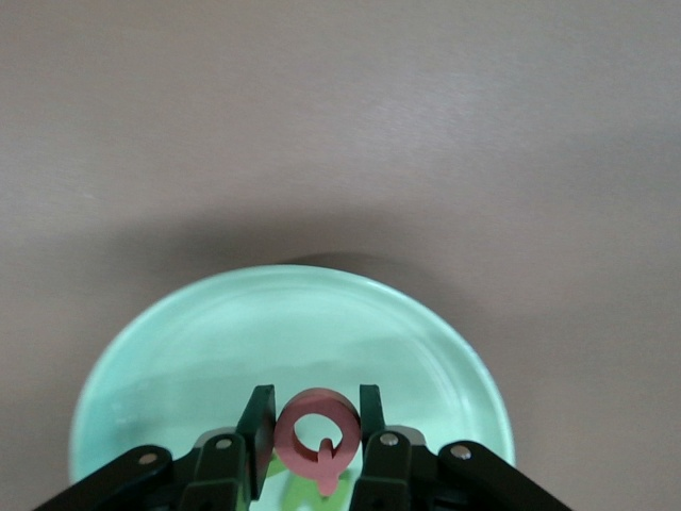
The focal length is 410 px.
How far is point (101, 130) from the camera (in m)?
0.184
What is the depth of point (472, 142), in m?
0.184
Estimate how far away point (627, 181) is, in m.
0.186
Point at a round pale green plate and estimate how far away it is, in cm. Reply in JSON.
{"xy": [296, 329], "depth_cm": 19.4}
